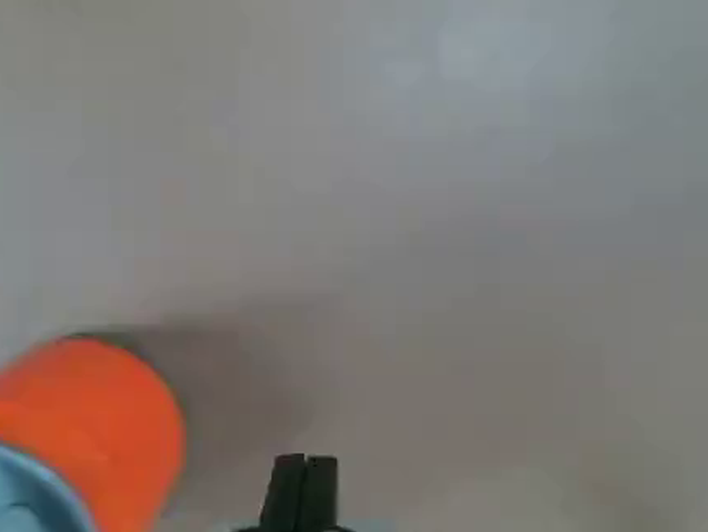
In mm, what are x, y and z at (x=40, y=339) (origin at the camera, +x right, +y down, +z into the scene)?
(-280, 66, 559)

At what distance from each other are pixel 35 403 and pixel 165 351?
156mm

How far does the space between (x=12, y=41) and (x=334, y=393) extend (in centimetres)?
41.1

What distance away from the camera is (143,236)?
55.2 cm

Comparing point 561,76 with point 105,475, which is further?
point 561,76

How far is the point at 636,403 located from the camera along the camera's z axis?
1.968 feet

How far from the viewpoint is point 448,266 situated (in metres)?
0.571

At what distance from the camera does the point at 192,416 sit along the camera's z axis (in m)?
0.578

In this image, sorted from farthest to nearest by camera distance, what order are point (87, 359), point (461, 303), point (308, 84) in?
1. point (461, 303)
2. point (308, 84)
3. point (87, 359)

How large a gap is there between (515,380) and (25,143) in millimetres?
484

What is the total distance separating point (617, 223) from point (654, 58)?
148mm

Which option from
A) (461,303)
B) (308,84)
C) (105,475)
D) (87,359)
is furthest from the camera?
(461,303)

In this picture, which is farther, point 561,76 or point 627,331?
point 627,331

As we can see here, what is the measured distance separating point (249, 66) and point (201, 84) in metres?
0.043

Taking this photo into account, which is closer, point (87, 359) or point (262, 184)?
point (87, 359)

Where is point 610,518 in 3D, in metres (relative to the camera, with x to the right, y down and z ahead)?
(0.249, 0.244, 0.615)

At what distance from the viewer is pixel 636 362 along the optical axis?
1.949 feet

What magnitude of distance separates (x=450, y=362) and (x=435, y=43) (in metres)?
0.284

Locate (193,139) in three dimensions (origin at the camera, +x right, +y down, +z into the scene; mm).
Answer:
(-138, -109, 543)

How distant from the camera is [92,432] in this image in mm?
431

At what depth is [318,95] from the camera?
1.784ft

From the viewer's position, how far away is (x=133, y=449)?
1.529 ft

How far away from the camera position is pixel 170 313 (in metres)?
0.563
